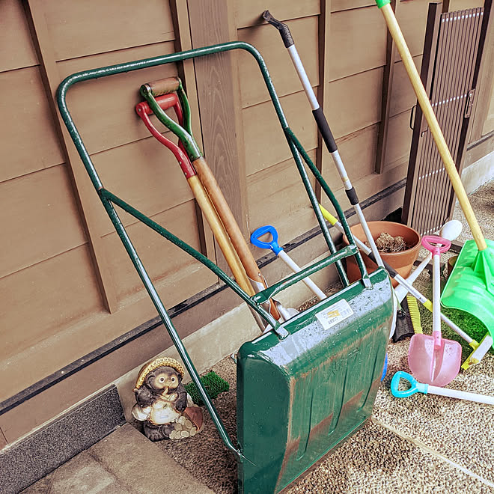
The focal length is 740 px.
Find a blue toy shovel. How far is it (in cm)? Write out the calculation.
Position in the image: (432, 390)
Edge pixels: (391, 382), (493, 400)
Span in pixels = sqrt((493 - 391)**2 + (400 - 382)**2) = 104 px
Actual span ~ 38.5 cm
Distance = focal length * actual span / span in pixels = 740 * 38.5 / 104 = 273.9 cm
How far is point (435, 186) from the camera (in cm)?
350.6
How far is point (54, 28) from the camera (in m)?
2.172
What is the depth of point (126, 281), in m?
2.605
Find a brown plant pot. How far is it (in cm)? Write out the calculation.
Position in the image: (388, 257)
Edge pixels: (346, 257), (420, 241)
Span in pixels = sqrt((420 - 346)**2 + (257 - 241)**2) = 76 px
Actual span ~ 33.5 cm
Distance = focal length * actual span / span in pixels = 740 * 33.5 / 76 = 326.2 cm
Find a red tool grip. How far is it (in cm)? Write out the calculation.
Position in the image: (161, 138)
Edge pixels: (144, 101), (190, 177)
Span in pixels = sqrt((190 - 144)**2 + (177 - 101)**2) = 89 px
Actual span ~ 27.8 cm
Distance = focal length * actual span / span in pixels = 740 * 27.8 / 89 = 231.1 cm
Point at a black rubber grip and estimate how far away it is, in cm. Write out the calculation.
Position in the image: (325, 129)
Edge pixels: (316, 109), (334, 151)
Span in pixels = sqrt((334 - 316)**2 + (151 - 109)**2) = 46 px
Actual span ~ 16.4 cm
Distance = focal length * actual span / span in pixels = 740 * 16.4 / 46 = 263.8 cm
